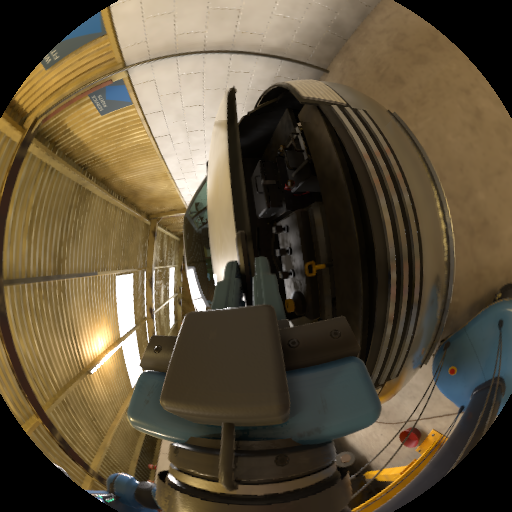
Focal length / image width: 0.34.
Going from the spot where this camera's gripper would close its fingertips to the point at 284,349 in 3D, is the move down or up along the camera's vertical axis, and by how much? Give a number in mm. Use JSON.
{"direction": "down", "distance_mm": 22}

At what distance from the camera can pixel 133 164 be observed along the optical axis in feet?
7.05

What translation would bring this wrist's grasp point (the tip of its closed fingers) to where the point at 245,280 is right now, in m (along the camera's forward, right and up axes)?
(-0.014, -0.002, -0.006)

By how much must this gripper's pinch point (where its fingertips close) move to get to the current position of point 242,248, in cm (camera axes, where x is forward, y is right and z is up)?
(-1.5, -0.5, 2.1)

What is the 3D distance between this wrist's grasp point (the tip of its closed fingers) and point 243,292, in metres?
0.02

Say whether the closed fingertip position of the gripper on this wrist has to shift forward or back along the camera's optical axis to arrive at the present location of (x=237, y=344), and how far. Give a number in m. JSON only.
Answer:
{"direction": "back", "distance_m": 0.115}

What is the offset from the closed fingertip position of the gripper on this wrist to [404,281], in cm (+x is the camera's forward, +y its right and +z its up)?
(10.2, 30.4, -3.7)

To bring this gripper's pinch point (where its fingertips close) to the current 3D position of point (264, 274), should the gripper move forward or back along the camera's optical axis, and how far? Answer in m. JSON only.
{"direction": "back", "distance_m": 0.033}

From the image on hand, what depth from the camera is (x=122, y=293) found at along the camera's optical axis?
3.45 meters

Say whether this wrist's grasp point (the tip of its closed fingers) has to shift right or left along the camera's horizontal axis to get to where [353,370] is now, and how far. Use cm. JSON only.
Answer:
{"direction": "right", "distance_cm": 4.0}

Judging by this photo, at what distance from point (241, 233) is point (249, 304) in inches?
2.38

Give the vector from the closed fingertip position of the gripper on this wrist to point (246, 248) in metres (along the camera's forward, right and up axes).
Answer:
(-0.013, -0.001, 0.021)

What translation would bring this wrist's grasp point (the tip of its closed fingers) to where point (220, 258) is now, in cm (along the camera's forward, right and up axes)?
(10.7, -4.8, 1.1)

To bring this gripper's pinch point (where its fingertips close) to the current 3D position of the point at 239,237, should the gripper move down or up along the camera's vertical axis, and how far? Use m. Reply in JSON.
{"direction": "up", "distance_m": 0.030}

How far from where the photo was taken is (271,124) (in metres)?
0.84

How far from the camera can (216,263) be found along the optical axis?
0.32 metres

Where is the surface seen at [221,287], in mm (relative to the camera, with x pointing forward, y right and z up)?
(118, -24, -22)

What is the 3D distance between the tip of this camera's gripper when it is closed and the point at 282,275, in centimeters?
59.0
